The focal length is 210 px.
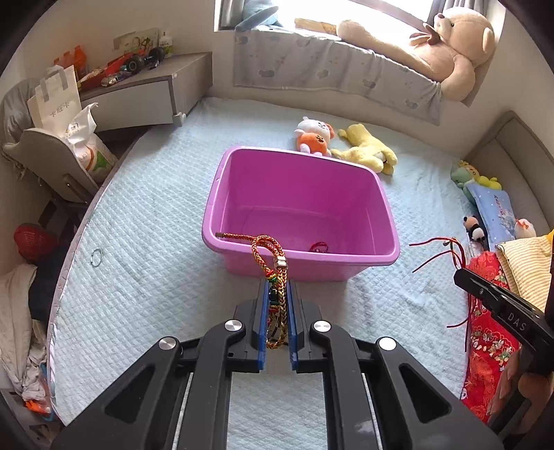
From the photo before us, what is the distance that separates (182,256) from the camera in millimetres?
484

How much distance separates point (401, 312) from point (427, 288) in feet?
0.473

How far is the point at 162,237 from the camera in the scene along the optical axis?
1.631 ft

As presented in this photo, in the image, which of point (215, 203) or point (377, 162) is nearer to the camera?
point (215, 203)

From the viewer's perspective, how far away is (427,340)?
1.433 feet

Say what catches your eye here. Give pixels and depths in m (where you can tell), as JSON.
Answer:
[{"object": "red floral quilt", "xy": [491, 350]}, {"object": "pale blue quilted bed", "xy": [155, 242], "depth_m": 0.486}, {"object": "gold-and-red braided bracelet", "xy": [268, 249]}, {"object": "pink tub", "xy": [346, 266]}, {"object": "small ring", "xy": [96, 257]}]

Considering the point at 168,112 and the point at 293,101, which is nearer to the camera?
the point at 168,112

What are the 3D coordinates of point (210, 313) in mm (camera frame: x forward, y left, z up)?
(426, 146, -180)

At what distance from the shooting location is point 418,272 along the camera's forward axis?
550 mm

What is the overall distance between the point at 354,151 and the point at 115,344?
914 millimetres

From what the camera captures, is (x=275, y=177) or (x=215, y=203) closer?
(x=215, y=203)

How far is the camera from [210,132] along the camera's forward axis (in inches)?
29.66

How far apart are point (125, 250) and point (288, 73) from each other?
99.8 cm

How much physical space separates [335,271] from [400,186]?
1.861 ft

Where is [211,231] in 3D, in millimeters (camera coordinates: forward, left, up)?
(324, 104, 1)

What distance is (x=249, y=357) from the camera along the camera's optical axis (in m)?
0.064

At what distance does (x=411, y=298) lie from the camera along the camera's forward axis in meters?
0.500

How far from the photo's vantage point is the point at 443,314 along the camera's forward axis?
18.87 inches
